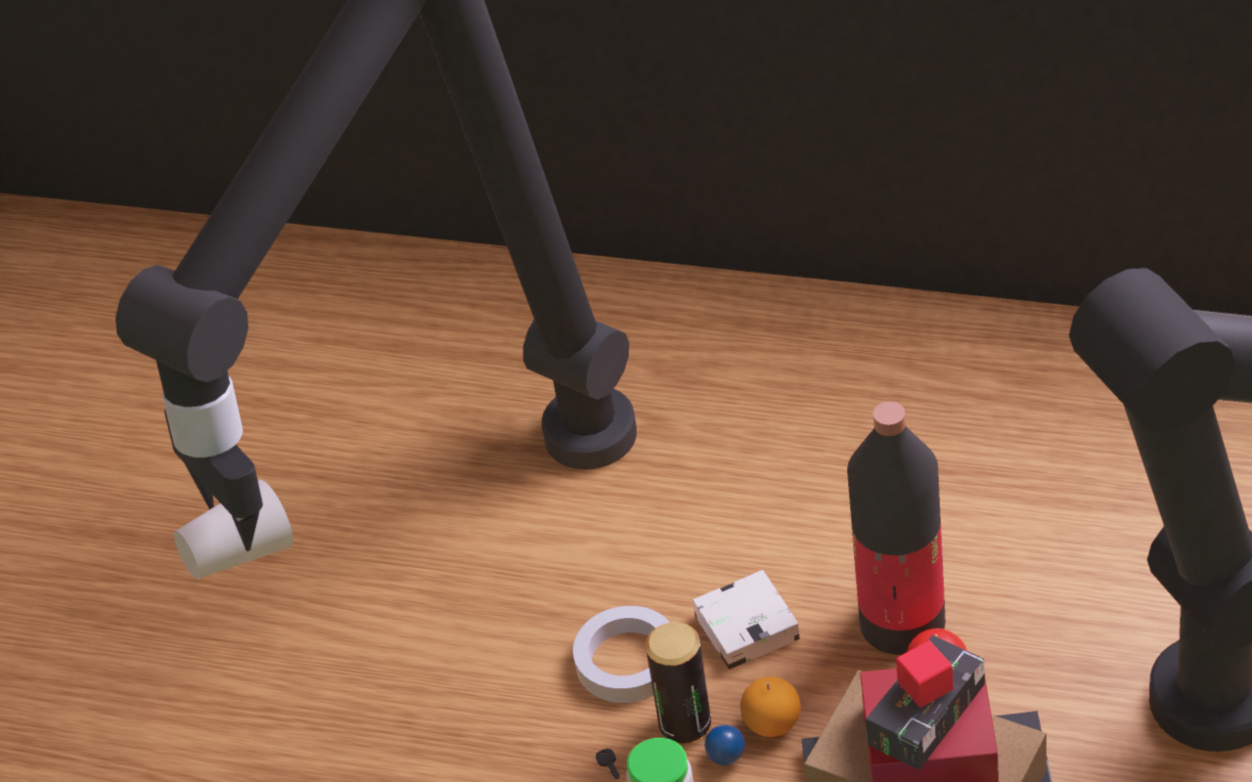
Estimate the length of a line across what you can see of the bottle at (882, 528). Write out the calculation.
Actual size ~ 8.5 cm
Edges: (852, 530), (940, 526)
Size in the image = sqrt((940 - 852)**2 + (530 - 526)**2) = 88 px
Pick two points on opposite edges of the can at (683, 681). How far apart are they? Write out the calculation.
Actual size ~ 5.0 cm
Edges: (653, 687), (704, 678)
Size in the image = sqrt((704 - 653)**2 + (687 - 678)**2) = 52 px
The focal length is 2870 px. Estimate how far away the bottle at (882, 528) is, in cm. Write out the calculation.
Depth = focal length * actual size / size in the image = 2870 * 8.5 / 88 = 277.2 cm
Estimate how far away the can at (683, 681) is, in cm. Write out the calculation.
Depth = focal length * actual size / size in the image = 2870 * 5.0 / 52 = 276.0 cm
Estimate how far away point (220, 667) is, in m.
2.994
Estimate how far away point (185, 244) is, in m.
3.461
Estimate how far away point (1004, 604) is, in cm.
293.7
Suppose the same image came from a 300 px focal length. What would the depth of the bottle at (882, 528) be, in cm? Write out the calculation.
Depth = focal length * actual size / size in the image = 300 * 8.5 / 88 = 29.0 cm
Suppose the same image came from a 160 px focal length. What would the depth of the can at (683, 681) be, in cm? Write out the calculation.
Depth = focal length * actual size / size in the image = 160 * 5.0 / 52 = 15.4 cm
